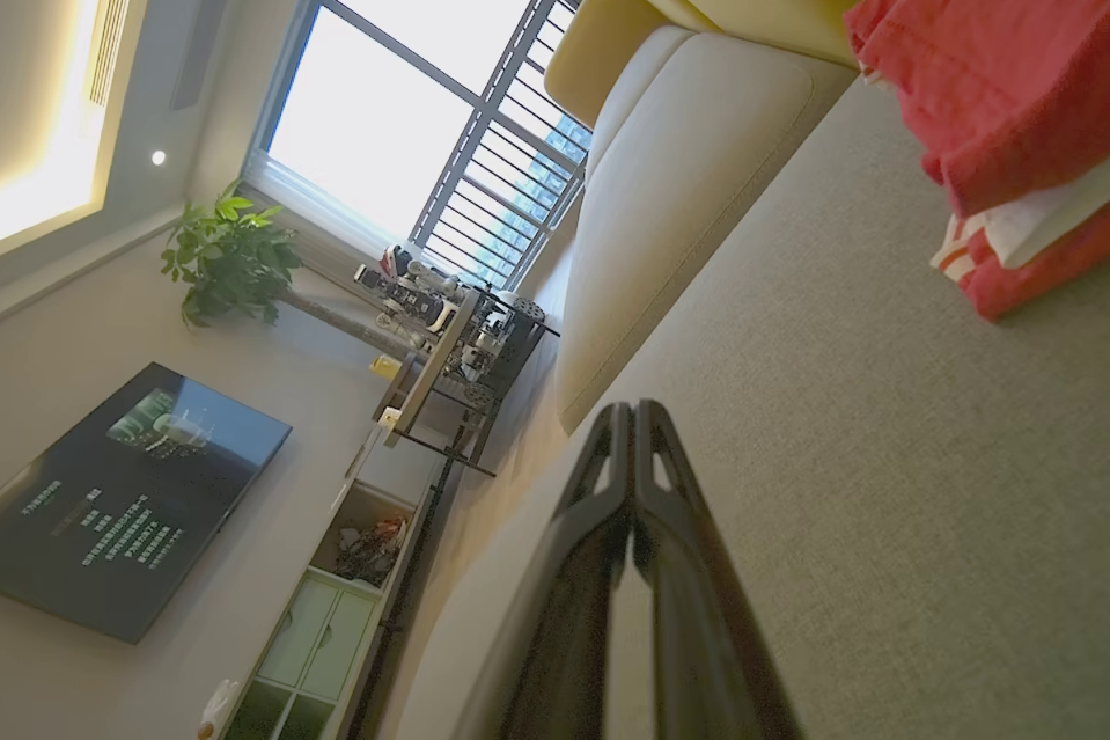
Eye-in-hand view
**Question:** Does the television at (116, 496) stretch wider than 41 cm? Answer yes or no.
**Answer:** Yes.

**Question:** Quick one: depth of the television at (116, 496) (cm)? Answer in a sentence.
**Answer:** Relative to the camera, the television at (116, 496) sits at a depth of 227.3 cm.

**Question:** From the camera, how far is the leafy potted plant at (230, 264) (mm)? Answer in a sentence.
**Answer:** The leafy potted plant at (230, 264) sits 3217 mm from the camera.

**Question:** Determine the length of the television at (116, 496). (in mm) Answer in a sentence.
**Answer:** The real-world length of the television at (116, 496) comes to approximately 1160 mm.

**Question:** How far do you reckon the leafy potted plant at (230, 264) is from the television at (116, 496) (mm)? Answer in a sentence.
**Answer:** The television at (116, 496) lies at a distance from the leafy potted plant at (230, 264) of about 1471 mm.

